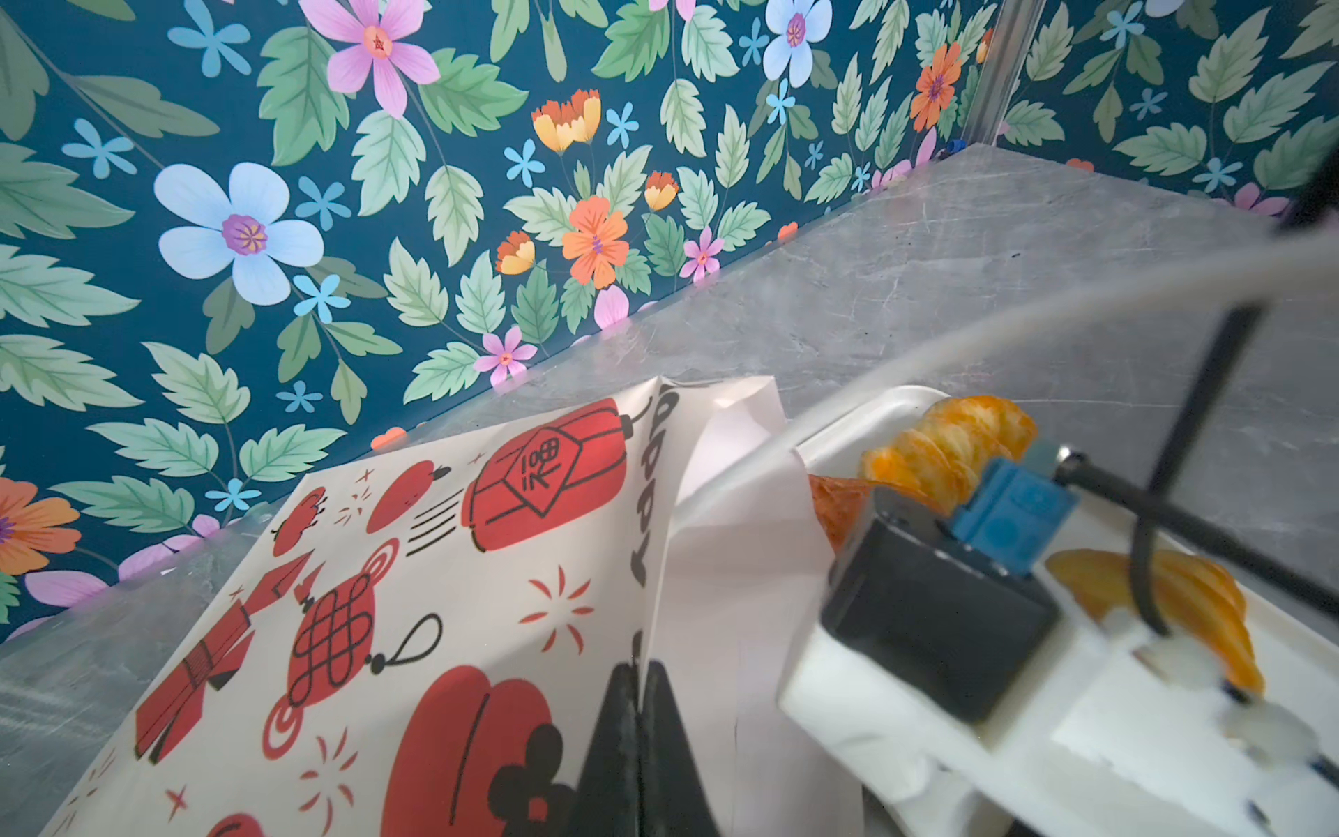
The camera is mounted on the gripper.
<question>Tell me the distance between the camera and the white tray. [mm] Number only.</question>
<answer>79</answer>
